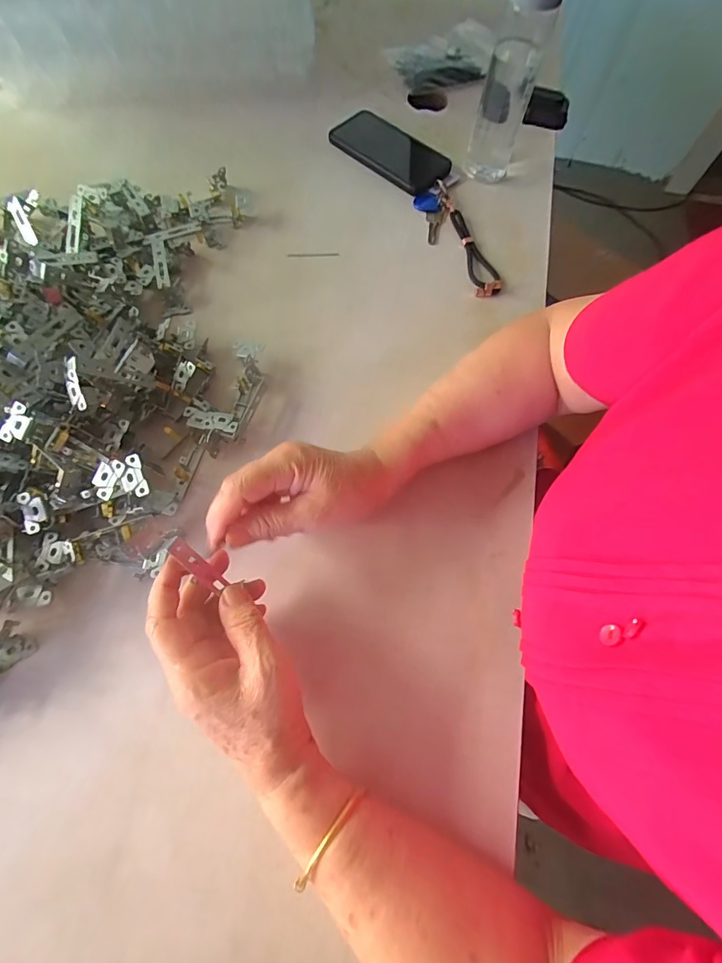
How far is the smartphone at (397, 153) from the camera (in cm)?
56.4
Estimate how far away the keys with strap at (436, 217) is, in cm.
51.5
